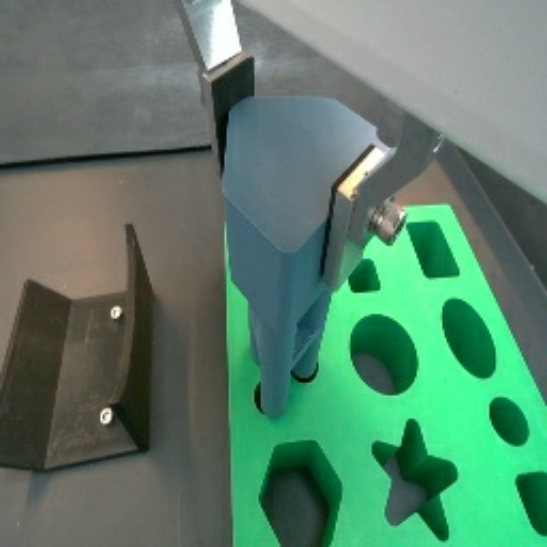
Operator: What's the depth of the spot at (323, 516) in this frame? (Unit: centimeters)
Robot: about 24.7cm
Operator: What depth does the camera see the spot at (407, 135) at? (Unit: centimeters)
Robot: about 9.3cm
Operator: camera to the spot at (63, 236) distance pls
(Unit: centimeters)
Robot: about 36.9cm
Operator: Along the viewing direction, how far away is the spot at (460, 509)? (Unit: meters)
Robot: about 0.207m
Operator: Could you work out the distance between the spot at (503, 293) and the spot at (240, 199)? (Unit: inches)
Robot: about 13.7in
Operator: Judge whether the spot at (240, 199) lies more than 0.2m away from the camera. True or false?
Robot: false
